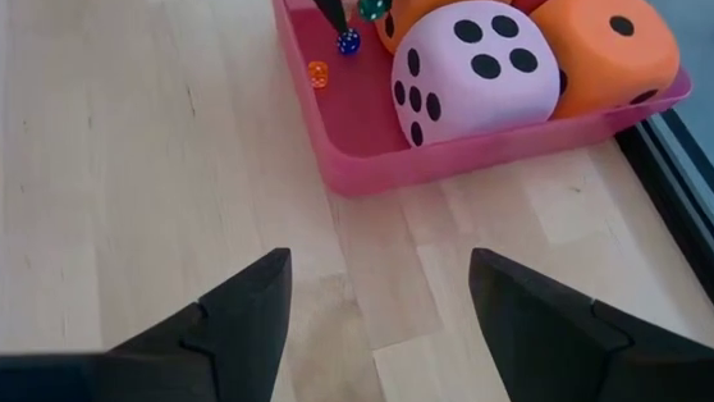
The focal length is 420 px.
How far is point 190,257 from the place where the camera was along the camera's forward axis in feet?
0.804

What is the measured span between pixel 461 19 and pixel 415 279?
16.0 cm

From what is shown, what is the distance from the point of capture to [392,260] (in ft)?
0.875

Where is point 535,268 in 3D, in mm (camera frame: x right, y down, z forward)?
(120, 45, 283)

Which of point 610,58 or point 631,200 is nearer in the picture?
point 610,58

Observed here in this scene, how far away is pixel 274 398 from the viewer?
8.85 inches

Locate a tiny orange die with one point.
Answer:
[317, 73]

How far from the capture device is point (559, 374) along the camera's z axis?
7.1cm

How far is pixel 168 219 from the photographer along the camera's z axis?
9.91 inches

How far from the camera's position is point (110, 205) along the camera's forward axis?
9.79 inches

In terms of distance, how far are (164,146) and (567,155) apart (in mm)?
296

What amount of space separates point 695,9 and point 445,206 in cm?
198.1

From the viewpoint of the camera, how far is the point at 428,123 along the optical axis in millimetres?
259

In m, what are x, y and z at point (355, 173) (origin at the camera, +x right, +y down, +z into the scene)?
(-0.001, -0.016, 0.243)

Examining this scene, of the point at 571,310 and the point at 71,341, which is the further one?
the point at 71,341

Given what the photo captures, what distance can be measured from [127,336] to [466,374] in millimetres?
195

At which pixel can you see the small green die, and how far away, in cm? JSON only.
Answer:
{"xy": [374, 8], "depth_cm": 27.6}

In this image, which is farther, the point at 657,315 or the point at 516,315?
the point at 657,315

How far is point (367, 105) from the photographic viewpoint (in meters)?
0.309
